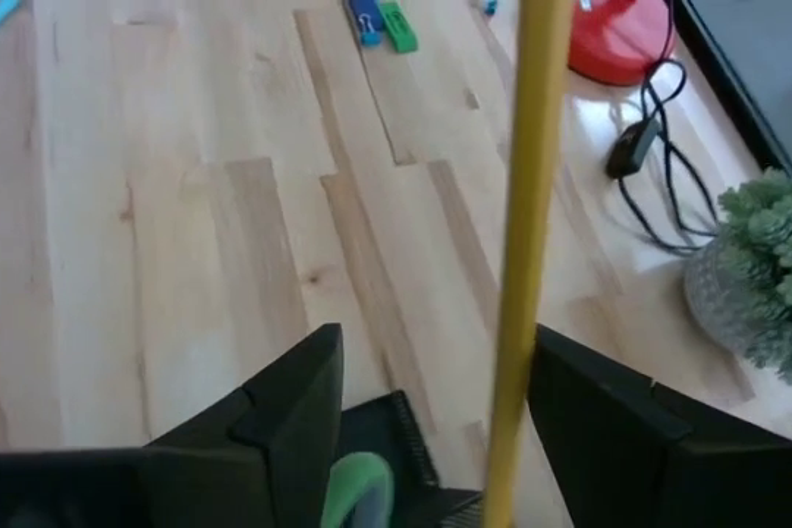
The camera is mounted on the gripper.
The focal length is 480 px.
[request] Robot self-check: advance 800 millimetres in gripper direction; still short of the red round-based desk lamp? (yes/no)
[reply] No
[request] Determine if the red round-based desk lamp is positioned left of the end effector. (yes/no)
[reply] No
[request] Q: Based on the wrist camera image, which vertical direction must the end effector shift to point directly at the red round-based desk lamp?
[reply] Up
